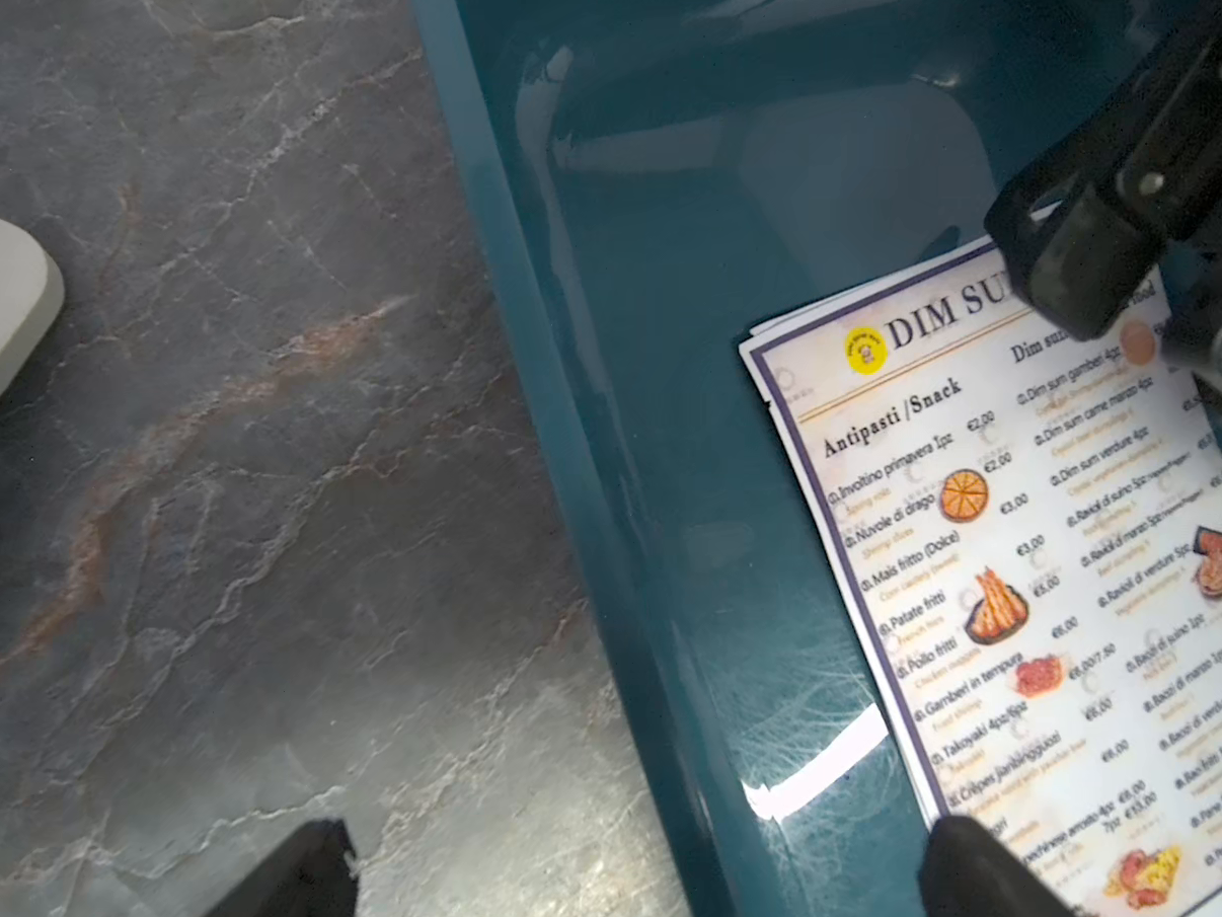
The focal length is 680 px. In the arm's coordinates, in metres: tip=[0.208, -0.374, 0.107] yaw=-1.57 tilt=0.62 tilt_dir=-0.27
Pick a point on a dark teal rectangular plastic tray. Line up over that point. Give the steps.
Dark teal rectangular plastic tray: pixel (752, 74)
Going straight down, the gripper lands at: (559, 717)
Offset right in the picture ≈ 0.052 m
Offset up in the picture ≈ 0.166 m
Picture right, in the arm's axes = (cos(yaw), sin(yaw)) = (cos(-1.57), sin(-1.57)) = (0.001, -1.000)
Picture up, in the arm's axes = (-sin(yaw), cos(yaw)) = (1.000, 0.001)
Move = offset right × picture right + offset up × picture up = 0.052 × (0.001, -1.000) + 0.166 × (1.000, 0.001) = (0.166, -0.052) m
New position = tip + move = (0.208, -0.374) + (0.166, -0.052) = (0.374, -0.426) m
Length of the move = √(0.166² + (-0.052)²) = 0.174 m
Lined up before the move (within 0.02 m)? 0.174 ≥ 0.02, so no
